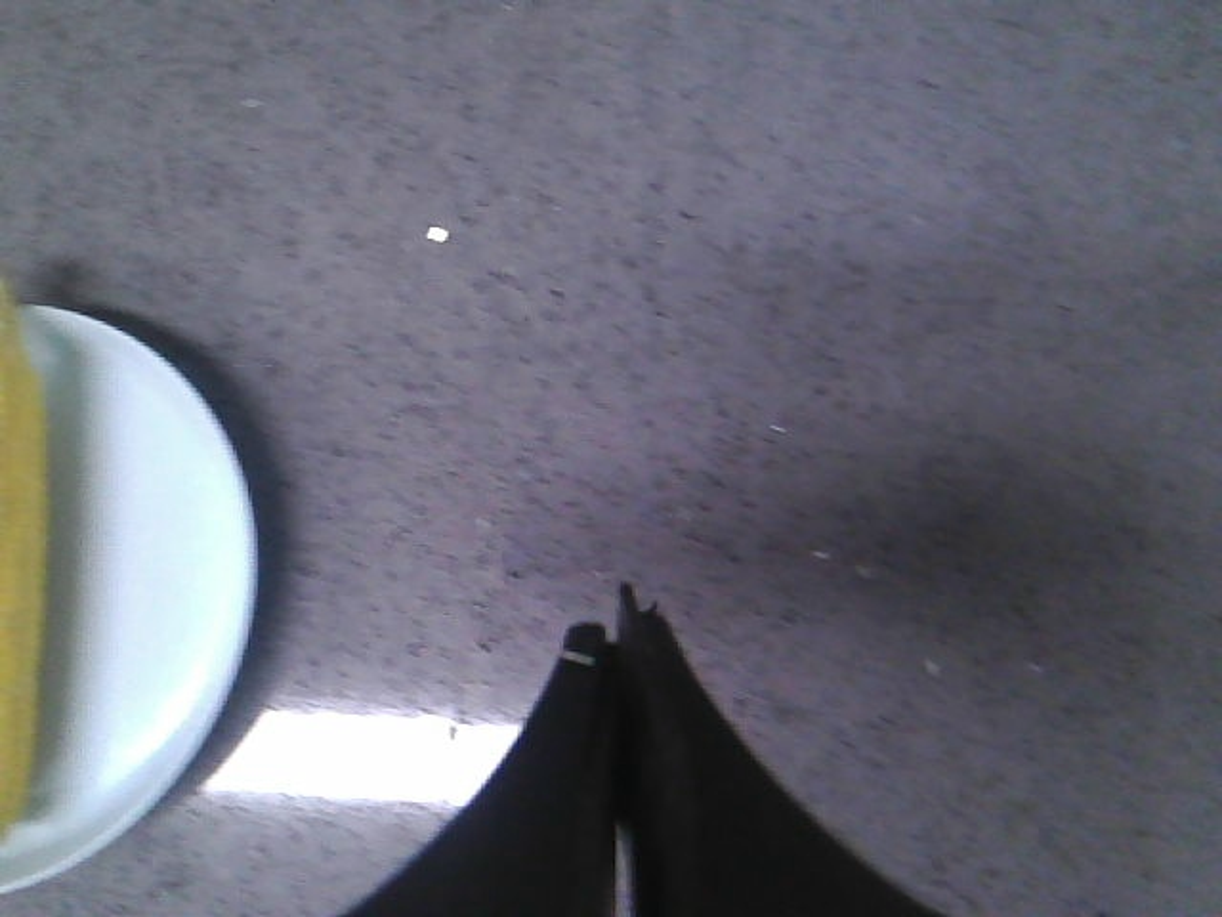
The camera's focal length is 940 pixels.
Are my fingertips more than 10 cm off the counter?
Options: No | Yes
Yes
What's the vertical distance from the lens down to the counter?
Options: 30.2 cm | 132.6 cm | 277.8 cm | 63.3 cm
30.2 cm
